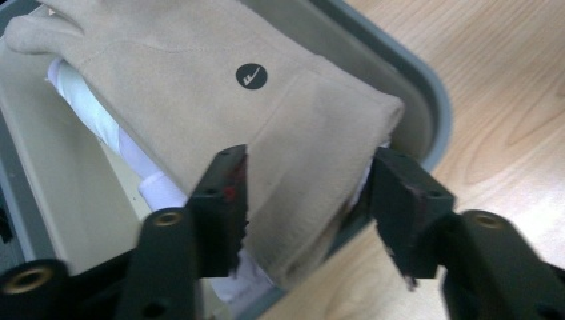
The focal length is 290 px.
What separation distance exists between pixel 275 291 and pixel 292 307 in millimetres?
79

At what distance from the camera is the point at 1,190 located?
15.0cm

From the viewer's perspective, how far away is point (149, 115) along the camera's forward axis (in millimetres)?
147

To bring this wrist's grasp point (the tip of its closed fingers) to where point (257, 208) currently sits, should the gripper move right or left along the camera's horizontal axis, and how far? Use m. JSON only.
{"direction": "left", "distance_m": 0.019}

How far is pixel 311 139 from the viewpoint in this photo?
13.0 centimetres

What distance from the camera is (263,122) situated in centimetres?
12.9

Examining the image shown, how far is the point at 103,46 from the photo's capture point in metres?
0.161

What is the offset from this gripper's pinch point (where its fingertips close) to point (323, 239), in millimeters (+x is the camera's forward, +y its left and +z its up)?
(4, -7, -25)

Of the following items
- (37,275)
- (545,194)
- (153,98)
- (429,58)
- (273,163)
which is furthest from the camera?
(429,58)

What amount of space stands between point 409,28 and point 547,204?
0.156 metres

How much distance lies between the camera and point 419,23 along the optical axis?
0.762ft

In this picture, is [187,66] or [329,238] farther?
[187,66]

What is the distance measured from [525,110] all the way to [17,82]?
357 mm

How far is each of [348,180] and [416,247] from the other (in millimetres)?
33

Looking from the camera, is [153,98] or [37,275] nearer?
[37,275]

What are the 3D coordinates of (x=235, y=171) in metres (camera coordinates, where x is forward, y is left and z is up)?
(0.085, 0.014, -0.003)

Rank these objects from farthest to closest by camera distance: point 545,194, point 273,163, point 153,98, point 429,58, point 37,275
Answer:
point 429,58 → point 545,194 → point 153,98 → point 273,163 → point 37,275

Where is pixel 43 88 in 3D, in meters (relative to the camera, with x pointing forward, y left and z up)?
(0.227, 0.189, 0.057)

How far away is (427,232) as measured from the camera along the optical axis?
0.073 meters

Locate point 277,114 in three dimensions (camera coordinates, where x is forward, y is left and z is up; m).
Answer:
(0.131, 0.002, 0.021)

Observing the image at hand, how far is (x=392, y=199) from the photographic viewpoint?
0.084 meters

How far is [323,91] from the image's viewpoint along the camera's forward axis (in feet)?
0.412

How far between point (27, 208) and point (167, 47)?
0.365 ft

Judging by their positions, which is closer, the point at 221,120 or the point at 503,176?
the point at 221,120

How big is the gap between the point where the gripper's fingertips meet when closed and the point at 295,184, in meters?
0.012

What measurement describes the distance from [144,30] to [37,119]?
4.31 inches

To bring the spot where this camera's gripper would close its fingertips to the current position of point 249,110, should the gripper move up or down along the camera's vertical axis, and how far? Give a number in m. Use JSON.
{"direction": "up", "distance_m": 0.031}
